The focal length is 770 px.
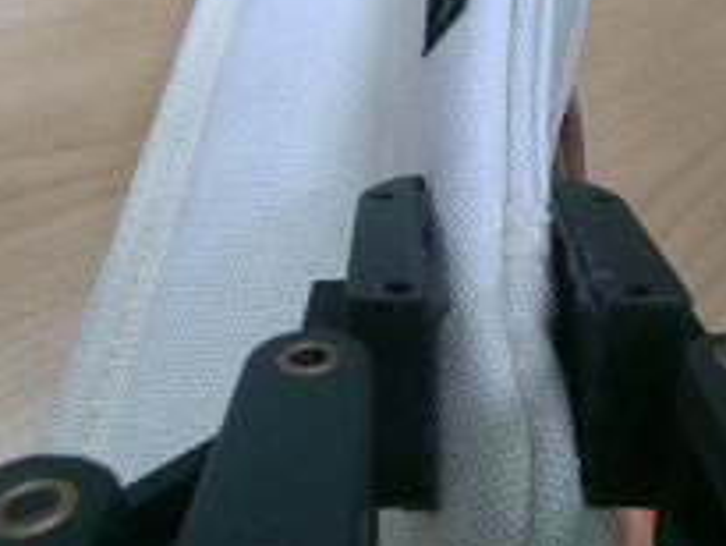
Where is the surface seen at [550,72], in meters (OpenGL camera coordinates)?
(0.030, 0.032, -0.121)

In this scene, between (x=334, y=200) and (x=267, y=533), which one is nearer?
(x=267, y=533)

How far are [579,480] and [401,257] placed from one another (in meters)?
0.033

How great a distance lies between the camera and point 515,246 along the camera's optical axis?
10.0 cm

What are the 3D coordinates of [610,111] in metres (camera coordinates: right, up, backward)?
(0.084, 0.054, -0.252)

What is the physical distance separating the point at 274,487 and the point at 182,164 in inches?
5.55

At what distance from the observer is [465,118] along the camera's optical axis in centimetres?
11.4

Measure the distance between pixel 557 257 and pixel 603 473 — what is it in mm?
28

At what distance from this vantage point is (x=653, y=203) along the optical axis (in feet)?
0.766

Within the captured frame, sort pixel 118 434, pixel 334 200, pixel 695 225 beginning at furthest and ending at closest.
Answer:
1. pixel 695 225
2. pixel 334 200
3. pixel 118 434

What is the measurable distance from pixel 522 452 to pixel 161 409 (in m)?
0.093

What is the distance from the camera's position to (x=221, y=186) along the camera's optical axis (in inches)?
7.41

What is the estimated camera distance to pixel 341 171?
0.192 meters

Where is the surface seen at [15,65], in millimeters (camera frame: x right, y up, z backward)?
(-88, 53, -203)

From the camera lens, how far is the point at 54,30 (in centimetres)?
21.2

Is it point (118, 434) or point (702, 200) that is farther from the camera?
point (702, 200)

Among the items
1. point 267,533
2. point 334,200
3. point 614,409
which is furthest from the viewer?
point 334,200

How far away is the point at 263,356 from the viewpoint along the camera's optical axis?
3.08 inches

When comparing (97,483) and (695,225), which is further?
(695,225)

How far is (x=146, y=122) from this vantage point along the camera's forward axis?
203 mm

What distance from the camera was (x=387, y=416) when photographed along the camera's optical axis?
0.282 ft

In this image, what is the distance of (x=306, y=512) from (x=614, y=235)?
55 millimetres

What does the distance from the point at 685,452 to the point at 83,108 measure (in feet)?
0.571
